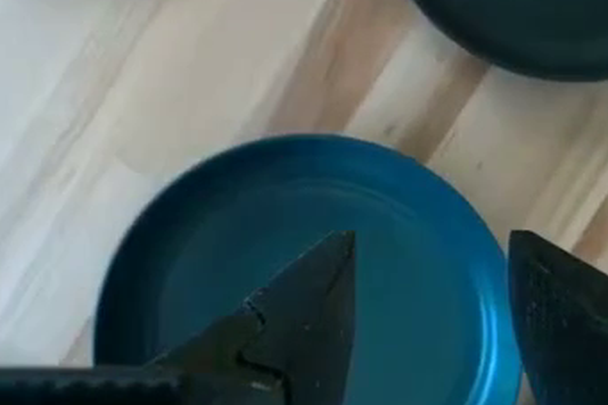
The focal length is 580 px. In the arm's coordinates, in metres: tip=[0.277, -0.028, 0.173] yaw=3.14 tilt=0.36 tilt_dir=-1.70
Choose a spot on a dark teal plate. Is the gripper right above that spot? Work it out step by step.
Dark teal plate: pixel (410, 295)
Spot straight below the gripper: (393, 199)
Error right in the picture ≈ 0.010 m
Error up in the picture ≈ -0.048 m
Picture right, in the arm's axes = (cos(yaw), sin(yaw)) = (cos(3.14), sin(3.14)) = (-1.000, 0.002)
Picture up, in the arm's axes = (-sin(yaw), cos(yaw)) = (-0.002, -1.000)
Move = error right * picture right + error up * picture up = 0.010 * (-1.000, 0.002) + (-0.048) * (-0.002, -1.000) = (-0.010, 0.048) m
New position = tip + move = (0.277, -0.028) + (-0.010, 0.048) = (0.267, 0.020) m
Length of the move = sqrt((-0.010)^2 + 0.048^2) = 0.049 m
Lined up (within 0.02 m)? 0.049 >= 0.02, so no
